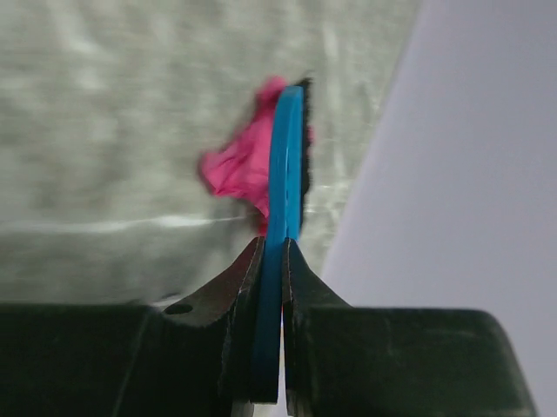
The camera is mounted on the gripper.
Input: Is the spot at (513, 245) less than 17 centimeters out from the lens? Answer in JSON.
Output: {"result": false}
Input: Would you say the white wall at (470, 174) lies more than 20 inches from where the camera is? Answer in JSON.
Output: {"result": false}
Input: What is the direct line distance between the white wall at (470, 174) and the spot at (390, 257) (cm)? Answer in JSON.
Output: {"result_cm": 10.1}
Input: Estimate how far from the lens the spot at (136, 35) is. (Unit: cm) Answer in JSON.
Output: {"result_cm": 10.2}
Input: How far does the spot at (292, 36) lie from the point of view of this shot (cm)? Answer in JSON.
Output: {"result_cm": 16.2}
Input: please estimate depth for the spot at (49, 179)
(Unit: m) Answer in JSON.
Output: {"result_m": 0.095}
